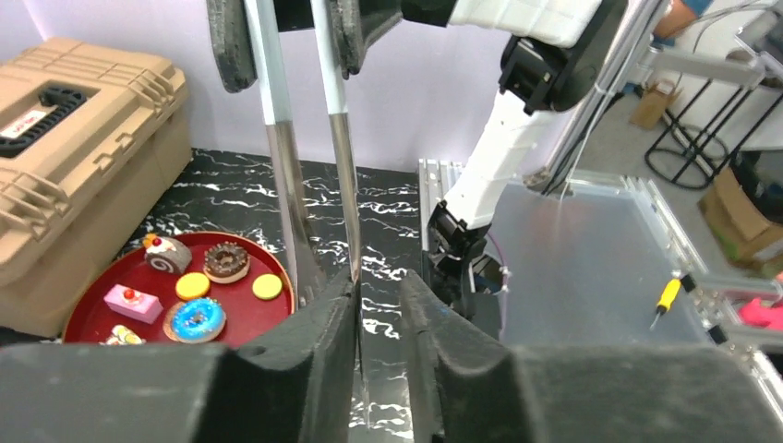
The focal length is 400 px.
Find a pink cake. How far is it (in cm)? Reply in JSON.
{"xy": [128, 302], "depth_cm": 54.8}
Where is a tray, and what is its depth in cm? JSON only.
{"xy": [254, 316], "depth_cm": 59.9}
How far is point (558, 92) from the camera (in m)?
0.429
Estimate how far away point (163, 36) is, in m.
0.701
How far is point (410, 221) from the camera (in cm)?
77.8
